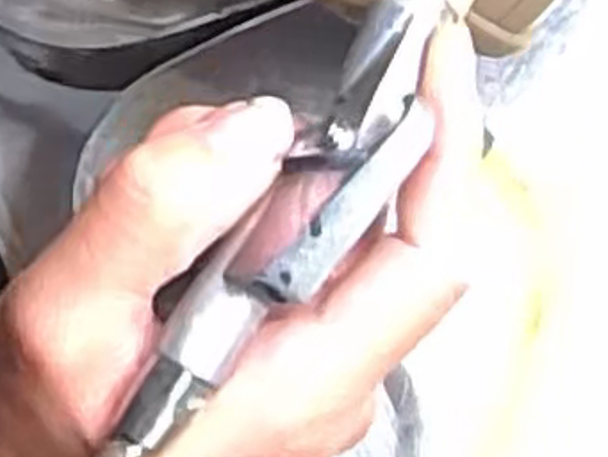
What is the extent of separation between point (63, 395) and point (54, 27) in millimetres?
159

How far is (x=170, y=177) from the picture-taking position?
205 mm

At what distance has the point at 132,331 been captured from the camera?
215mm

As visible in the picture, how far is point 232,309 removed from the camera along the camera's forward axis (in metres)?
0.211

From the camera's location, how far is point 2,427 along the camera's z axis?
0.231 meters

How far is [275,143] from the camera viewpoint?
21.7 centimetres

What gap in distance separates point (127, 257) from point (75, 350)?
2.0 cm

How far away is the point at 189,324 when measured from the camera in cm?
21.0

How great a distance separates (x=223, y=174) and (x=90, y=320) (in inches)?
1.39

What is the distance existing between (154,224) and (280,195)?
0.025 m

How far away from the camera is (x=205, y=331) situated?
21.0 centimetres

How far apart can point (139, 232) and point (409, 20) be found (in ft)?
0.218

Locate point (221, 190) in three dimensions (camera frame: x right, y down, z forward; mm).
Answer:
(-15, -7, 210)

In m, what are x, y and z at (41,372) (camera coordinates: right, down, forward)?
(-0.047, 0.026, 0.213)

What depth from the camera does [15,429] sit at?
0.228 m

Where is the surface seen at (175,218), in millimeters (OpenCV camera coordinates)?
(-22, -2, 204)

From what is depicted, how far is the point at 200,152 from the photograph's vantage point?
0.209 m

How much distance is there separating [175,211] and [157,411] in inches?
1.38
